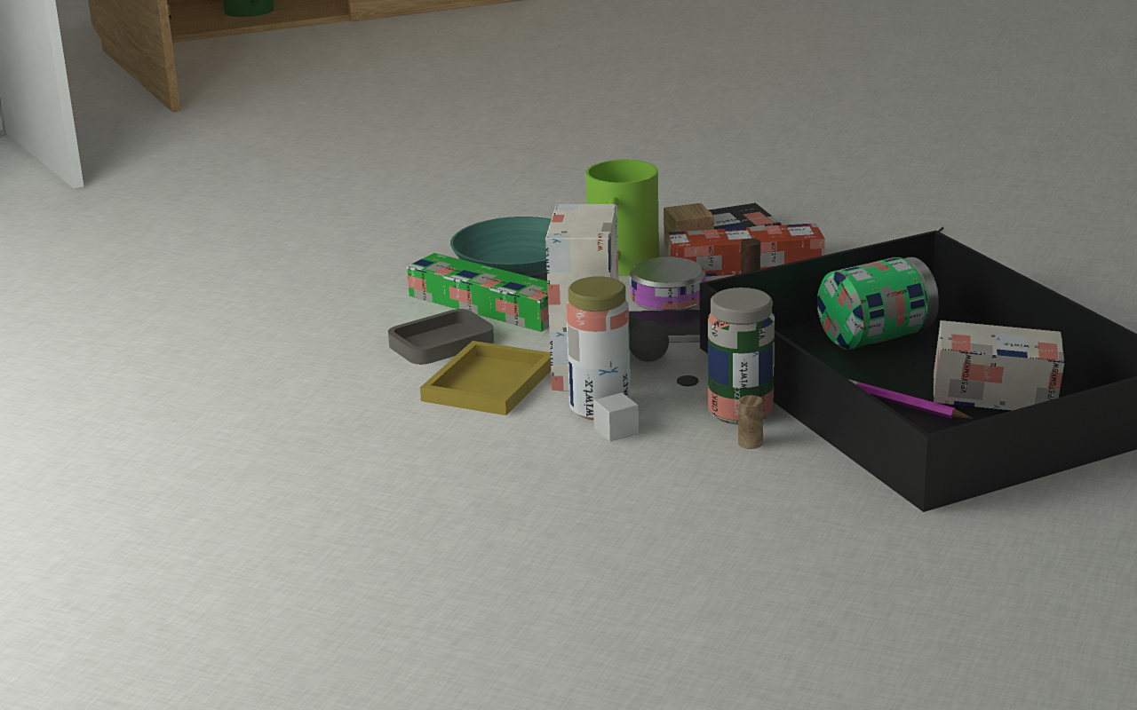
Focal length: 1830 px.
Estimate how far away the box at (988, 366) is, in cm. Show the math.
True span ≈ 11.9 cm
Endpoints: (935, 361), (1062, 373)
Apparent span = √((1062 - 935)² + (373 - 361)²) = 128 px
Depth = focal length · true span / apparent span = 1830 · 11.9 / 128 = 170.1 cm
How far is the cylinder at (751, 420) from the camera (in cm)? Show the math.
True span ≈ 5.1 cm
Endpoints: (751, 395), (751, 448)
Apparent span = 448 - 395 = 53 px
Depth = focal length · true span / apparent span = 1830 · 5.1 / 53 = 176.1 cm
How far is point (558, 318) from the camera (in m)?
1.828
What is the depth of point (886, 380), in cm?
185.3
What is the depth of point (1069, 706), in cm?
135.1
